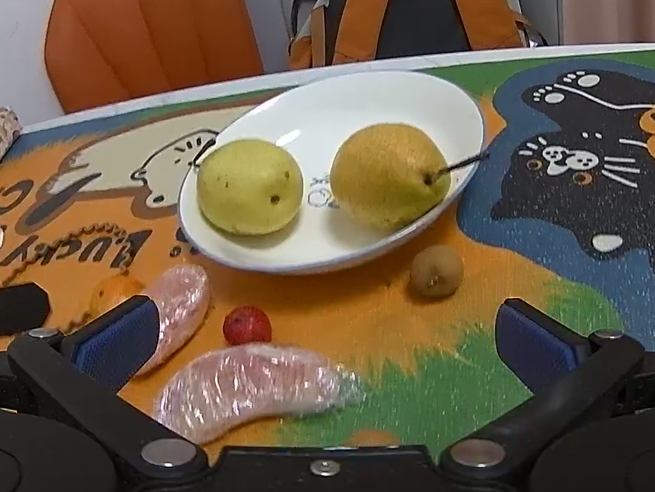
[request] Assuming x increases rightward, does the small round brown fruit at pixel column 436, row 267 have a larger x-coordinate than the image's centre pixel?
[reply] Yes
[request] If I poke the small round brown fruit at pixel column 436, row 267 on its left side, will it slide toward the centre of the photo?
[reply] No
